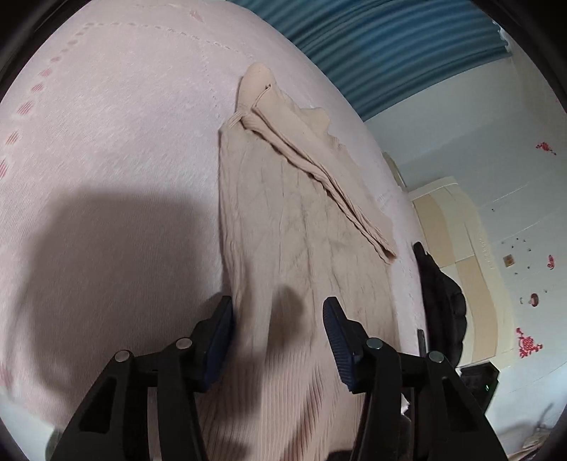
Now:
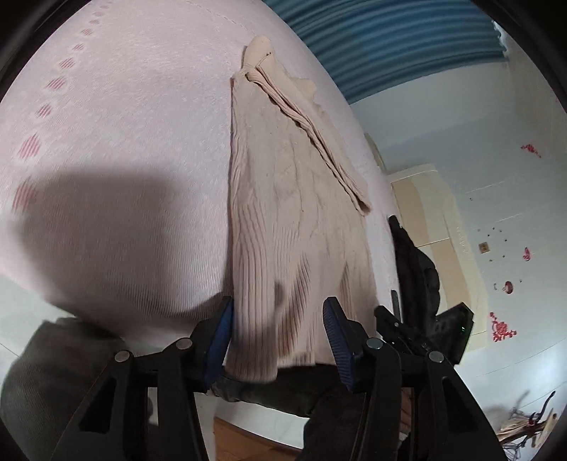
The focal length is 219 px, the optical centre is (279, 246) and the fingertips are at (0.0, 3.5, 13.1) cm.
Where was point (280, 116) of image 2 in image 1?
[287, 171]
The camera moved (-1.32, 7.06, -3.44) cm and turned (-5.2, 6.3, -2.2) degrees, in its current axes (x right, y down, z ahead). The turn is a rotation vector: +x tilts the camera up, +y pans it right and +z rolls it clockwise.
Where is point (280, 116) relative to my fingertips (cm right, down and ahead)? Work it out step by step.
Same point in image 1: (287, 171)
Lens distortion: too large to triangulate
Depth by eye ≈ 25.1 cm
Right of the camera ≈ 0.1 cm
Down from the camera ≈ -17.1 cm
Offset = (right, down, depth) - fingertips = (0.1, -17.1, 25.1) - (0.0, 3.5, 13.1) = (0.1, -20.6, 12.0) cm
If I closed now, would that point be between the fingertips? no
